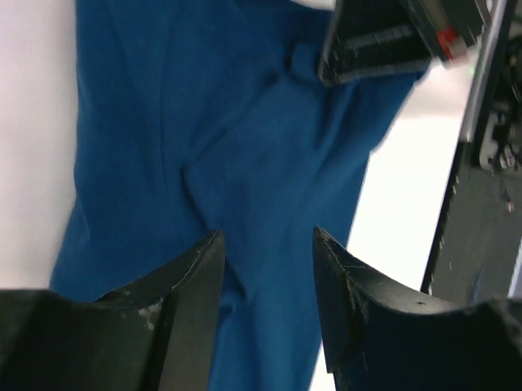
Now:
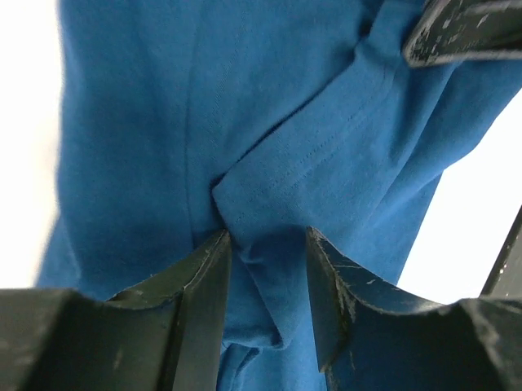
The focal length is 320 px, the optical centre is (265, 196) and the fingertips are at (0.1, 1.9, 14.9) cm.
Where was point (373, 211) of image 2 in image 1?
[308, 189]
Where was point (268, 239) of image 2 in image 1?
[229, 212]
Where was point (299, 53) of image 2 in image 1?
[238, 81]
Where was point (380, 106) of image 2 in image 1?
[302, 113]
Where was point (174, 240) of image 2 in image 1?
[159, 213]
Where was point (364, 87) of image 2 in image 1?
[288, 100]
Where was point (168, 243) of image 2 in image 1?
[154, 215]
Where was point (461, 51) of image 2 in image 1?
[351, 72]
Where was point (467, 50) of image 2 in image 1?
[355, 71]
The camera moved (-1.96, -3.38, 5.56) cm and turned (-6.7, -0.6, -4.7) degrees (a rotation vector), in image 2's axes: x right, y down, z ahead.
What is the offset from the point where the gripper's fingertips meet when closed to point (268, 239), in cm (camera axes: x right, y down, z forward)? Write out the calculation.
In image 1: (229, 212)
Lens distortion: small
Without the rotation = (229, 212) rotated by (6.7, 0.6, 4.7) degrees = (233, 172)
Parallax in y = 172 − 239 = -67 px
Pixels from centre = 172 − 196 = -24 px
Depth = (focal length × move down − pixels from centre × move ahead) / parallax = (320 × (-3.38) − (-24) × 5.56) / (-67) = (-1081.6 − (-133.44)) / (-67) = -948.16 / (-67) = 14.2 cm
Right of the camera = (x − centre x) × depth / focal length = (268 − 265) × 14.2 / 320 = 0.1 cm
Down from the camera = (y − centre y) × depth / focal length = (239 − 196) × 14.2 / 320 = 1.9 cm
From the fingertips = (right, down, depth) − fingertips = (0.1, 1.9, 14.2) − (0.1, 1.9, 14.9) = (0.0, 0.0, -0.7) cm
Would closing now pinch that exact spot? yes
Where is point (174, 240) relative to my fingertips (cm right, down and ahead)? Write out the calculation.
In image 1: (159, 213)
Lens distortion: small
Without the rotation = (159, 213) rotated by (6.7, 0.6, 4.7) degrees = (163, 167)
Parallax in y = 167 − 240 = -73 px
Pixels from centre = 167 − 196 = -29 px
Depth = (focal length × move down − pixels from centre × move ahead) / parallax = (320 × (-3.38) − (-29) × 5.56) / (-73) = (-1081.6 − (-161.24)) / (-73) = -920.36 / (-73) = 12.6 cm
Right of the camera = (x − centre x) × depth / focal length = (174 − 265) × 12.6 / 320 = -3.6 cm
Down from the camera = (y − centre y) × depth / focal length = (240 − 196) × 12.6 / 320 = 1.7 cm
From the fingertips = (right, down, depth) − fingertips = (-3.6, 1.7, 12.6) − (0.1, 1.9, 14.9) = (-3.7, -0.2, -2.3) cm
Would closing now pinch that exact spot? no
